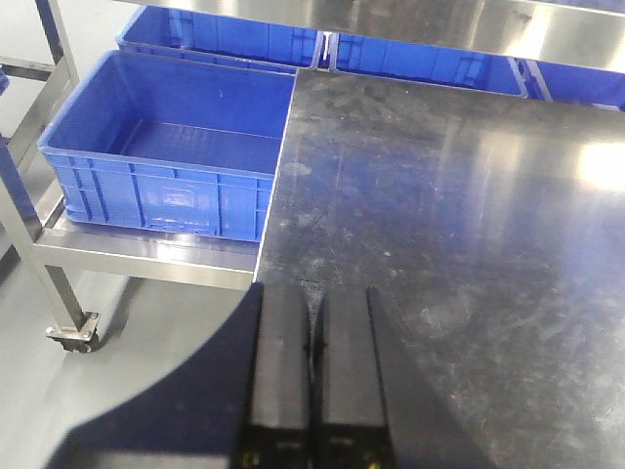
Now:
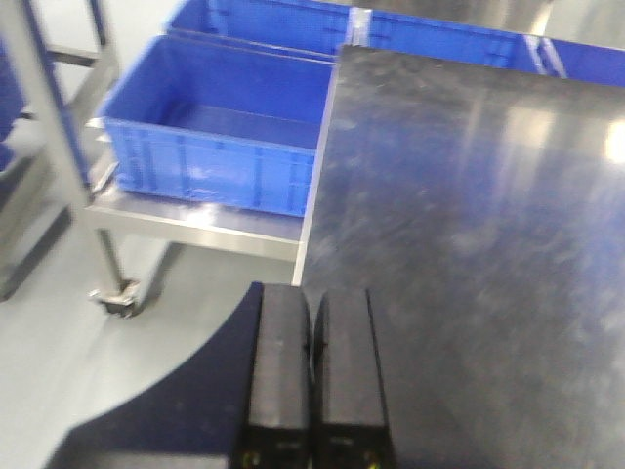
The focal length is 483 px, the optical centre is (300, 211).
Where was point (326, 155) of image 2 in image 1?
[278, 209]
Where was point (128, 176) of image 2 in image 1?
[76, 207]
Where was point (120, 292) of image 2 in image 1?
[79, 327]
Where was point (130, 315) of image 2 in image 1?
[91, 350]
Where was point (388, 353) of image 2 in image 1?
on the gripper
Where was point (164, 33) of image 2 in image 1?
[116, 47]
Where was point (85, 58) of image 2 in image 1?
[40, 71]
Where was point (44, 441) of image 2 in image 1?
out of view
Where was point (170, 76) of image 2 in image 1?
[125, 93]
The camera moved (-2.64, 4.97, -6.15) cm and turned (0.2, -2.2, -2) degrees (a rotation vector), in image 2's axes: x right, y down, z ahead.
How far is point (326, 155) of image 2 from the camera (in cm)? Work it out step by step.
Same point in image 1: (278, 209)
Lens distortion: small
Without the rotation = (278, 209) rotated by (-0.2, 2.2, 2) degrees = (297, 210)
Disparity in y = 210 - 155 = 55 px
Pixels from centre = 210 - 211 = -1 px
Depth = (focal length * move down - pixels from centre * move ahead) / disparity = (483 * 4.97 - (-1) * (-6.15)) / 55 = (2400.51 - 6.15) / 55 = 2394.36 / 55 = 43.5 cm
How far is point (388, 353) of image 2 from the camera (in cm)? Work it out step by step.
Same point in image 1: it moves with the camera, so can't triangulate
Estimated depth ≈ 9.2 cm
